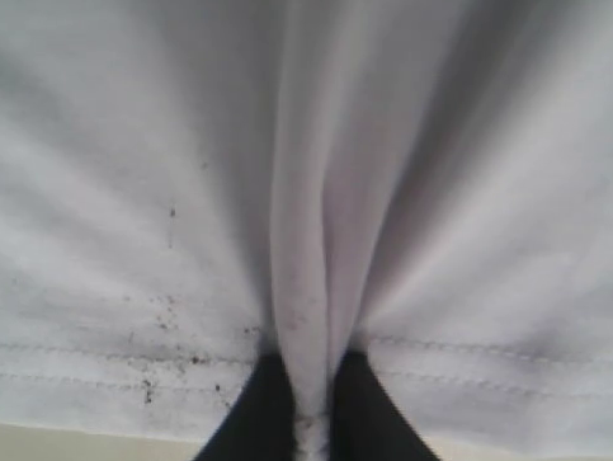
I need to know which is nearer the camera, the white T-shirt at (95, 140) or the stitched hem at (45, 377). the white T-shirt
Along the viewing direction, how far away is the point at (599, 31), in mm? 83 mm
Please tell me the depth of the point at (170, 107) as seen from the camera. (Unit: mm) 94 mm
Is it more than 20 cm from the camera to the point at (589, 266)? no
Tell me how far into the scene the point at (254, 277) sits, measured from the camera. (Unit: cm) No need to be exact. 11 cm
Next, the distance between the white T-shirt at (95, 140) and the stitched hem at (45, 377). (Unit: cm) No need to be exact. 5 cm
